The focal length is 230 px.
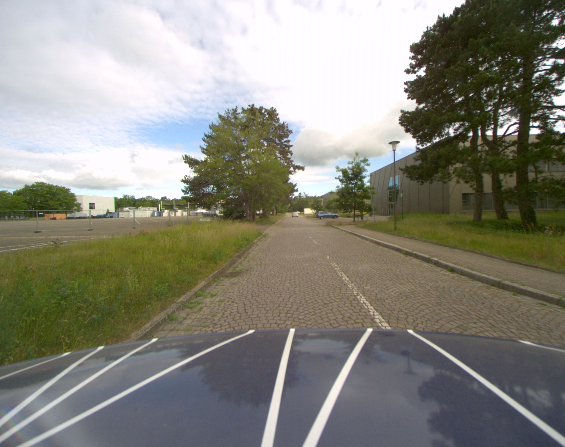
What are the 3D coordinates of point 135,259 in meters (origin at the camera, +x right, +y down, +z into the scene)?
(-4.10, 0.98, 6.65)

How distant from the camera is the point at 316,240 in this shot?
12.6m

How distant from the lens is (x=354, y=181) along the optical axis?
2499 cm

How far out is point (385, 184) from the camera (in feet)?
147

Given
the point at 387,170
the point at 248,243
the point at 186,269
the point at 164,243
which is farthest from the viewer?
the point at 387,170

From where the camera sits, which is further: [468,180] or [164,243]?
[468,180]

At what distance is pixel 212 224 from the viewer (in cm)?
1372

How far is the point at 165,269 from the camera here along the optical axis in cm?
609

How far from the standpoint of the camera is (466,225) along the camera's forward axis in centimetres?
1461

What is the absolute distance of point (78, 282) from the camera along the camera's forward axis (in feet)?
15.9

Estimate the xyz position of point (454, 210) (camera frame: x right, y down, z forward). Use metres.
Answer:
(20.64, -1.59, 26.42)

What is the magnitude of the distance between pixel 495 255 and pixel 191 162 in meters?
37.1

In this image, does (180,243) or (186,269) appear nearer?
(186,269)

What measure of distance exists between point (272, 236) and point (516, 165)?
13724 mm

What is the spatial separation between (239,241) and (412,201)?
3364cm

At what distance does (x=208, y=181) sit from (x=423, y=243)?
103 feet

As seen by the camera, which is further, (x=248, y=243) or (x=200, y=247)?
(x=248, y=243)

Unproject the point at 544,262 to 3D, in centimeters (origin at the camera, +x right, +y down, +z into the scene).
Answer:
(685, 102, 570)

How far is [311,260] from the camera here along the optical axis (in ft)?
25.2

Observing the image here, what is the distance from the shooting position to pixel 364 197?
22985 millimetres

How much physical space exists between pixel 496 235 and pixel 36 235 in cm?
3219

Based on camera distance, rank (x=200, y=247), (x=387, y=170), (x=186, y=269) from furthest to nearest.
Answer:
(x=387, y=170) > (x=200, y=247) > (x=186, y=269)

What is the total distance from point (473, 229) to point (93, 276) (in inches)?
653
